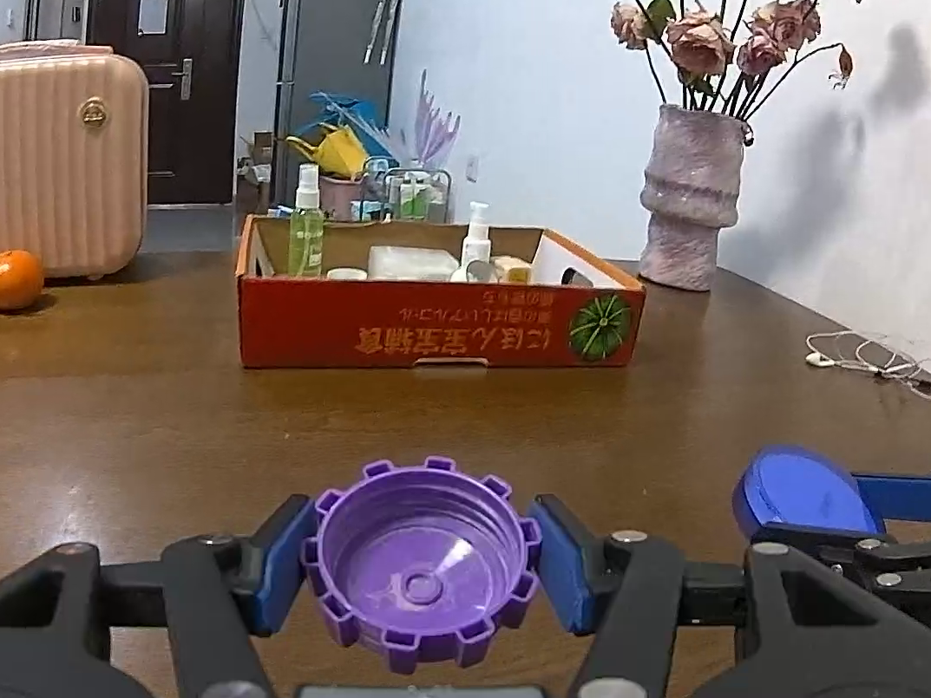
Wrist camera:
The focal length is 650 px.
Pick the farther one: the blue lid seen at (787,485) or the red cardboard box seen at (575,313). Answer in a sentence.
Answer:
In terms of distance to the camera, between the blue lid seen at (787,485) and the red cardboard box seen at (575,313) the larger belongs to the red cardboard box.
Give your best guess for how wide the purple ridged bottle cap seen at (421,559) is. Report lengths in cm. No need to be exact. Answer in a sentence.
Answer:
The purple ridged bottle cap seen at (421,559) is approximately 5 centimeters in width.
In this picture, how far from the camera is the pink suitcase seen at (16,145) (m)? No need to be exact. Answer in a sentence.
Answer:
The estimated depth of the pink suitcase seen at (16,145) from the camera is 0.52 meters.
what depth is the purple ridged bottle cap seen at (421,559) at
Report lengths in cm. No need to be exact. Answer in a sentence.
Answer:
The purple ridged bottle cap seen at (421,559) sits 14 centimeters from the camera.
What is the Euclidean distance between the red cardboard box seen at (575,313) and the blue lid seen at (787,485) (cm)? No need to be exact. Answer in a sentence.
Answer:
The distance from the red cardboard box seen at (575,313) to the blue lid seen at (787,485) is 30 centimeters.
